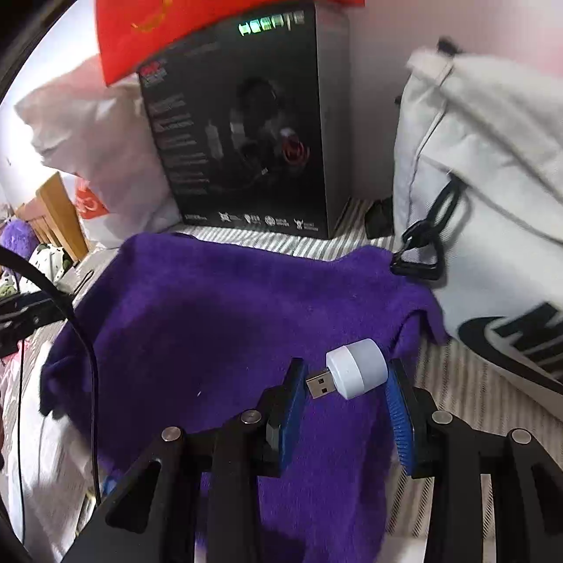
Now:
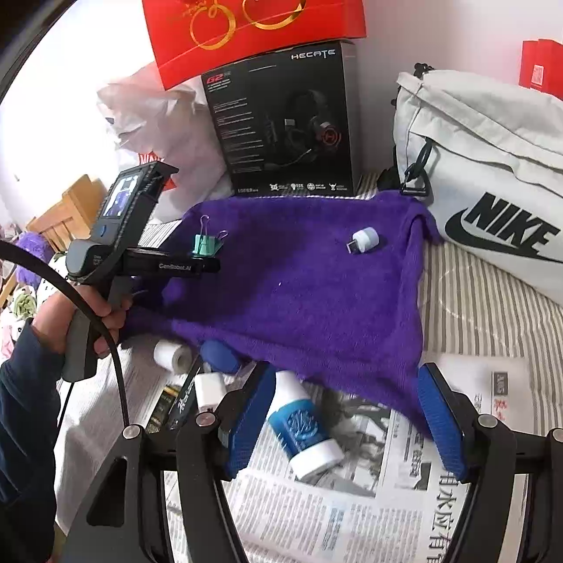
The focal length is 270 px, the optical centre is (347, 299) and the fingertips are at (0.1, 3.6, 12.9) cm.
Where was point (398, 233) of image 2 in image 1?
[381, 328]
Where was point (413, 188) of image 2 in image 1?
[414, 262]
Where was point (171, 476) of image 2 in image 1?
out of view
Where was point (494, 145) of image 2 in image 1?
out of view
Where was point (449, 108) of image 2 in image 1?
[497, 121]
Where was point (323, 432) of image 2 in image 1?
out of view
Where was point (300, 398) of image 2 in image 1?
out of view
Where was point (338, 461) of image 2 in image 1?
out of view
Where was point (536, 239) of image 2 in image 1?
out of view
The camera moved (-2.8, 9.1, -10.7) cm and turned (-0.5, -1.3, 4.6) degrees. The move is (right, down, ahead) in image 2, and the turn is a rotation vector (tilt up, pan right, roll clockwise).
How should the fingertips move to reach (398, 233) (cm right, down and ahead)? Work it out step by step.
Match in image 1: (381, 328)
Lens distortion: small
Corrected for the turn = (381, 328) rotated by (0.5, 1.3, -4.6) degrees = (389, 323)
Shift in y = 323 − 233 = 90 px
Pixels from centre = 323 − 299 = 24 px
Depth = (focal length × move down − pixels from centre × move ahead) / shift = (270 × 9.1 − 24 × (-10.7)) / 90 = (2457 − (-256.8)) / 90 = 2713.8 / 90 = 30.2 cm
Right of the camera ≈ 5.8 cm
Down from the camera ≈ -7.5 cm
Offset = (right, down, depth) − fingertips = (5.8, -7.5, 30.2) − (0.1, 3.6, 12.9) = (5.7, -11.1, 17.3) cm
If I closed now, would that point be between the fingertips? no
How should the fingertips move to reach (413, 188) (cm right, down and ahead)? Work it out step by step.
Match in image 1: (414, 262)
Lens distortion: too large to triangulate
Depth by eye ≈ 26.2 cm
Right of the camera ≈ 6.9 cm
Down from the camera ≈ -11.7 cm
Offset = (right, down, depth) − fingertips = (6.9, -11.7, 26.2) − (0.1, 3.6, 12.9) = (6.8, -15.3, 13.3) cm
If I closed now, would that point be between the fingertips? no
